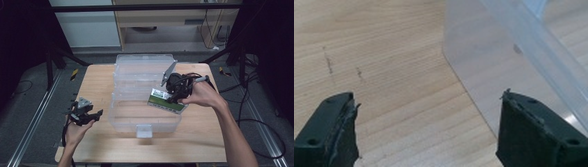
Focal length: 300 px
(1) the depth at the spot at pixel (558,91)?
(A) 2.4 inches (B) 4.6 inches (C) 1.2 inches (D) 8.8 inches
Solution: (B)
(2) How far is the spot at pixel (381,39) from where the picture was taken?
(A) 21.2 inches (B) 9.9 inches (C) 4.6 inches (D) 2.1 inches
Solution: (B)
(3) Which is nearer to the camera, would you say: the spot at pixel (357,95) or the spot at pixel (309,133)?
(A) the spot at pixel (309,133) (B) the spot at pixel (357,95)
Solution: (A)
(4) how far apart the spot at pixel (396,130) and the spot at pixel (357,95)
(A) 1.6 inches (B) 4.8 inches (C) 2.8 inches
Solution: (A)
